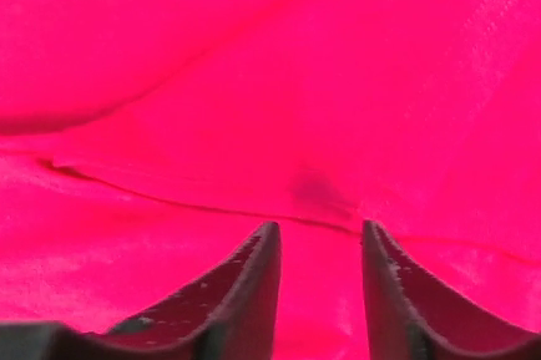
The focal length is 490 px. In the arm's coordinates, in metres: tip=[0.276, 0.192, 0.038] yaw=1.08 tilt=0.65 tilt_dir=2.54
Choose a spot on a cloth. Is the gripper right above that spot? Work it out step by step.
Cloth: at (190, 51)
Where the gripper would land: (318, 220)
Offset right in the image ≈ -0.039 m
Offset up in the image ≈ 0.053 m
Image right, in the arm's axes = (cos(yaw), sin(yaw)) = (cos(1.08), sin(1.08)) = (0.471, 0.882)
Image up, in the arm's axes = (-sin(yaw), cos(yaw)) = (-0.882, 0.471)
Move = offset right × image right + offset up × image up = -0.039 × (0.471, 0.882) + 0.053 × (-0.882, 0.471) = (-0.065, -0.009) m
New position = tip + move = (0.276, 0.192) + (-0.065, -0.009) = (0.211, 0.183) m
Distance to move = √((-0.065)² + (-0.009)²) = 0.066 m
Lined up (within 0.02 m)? 0.066 ≥ 0.02, so no
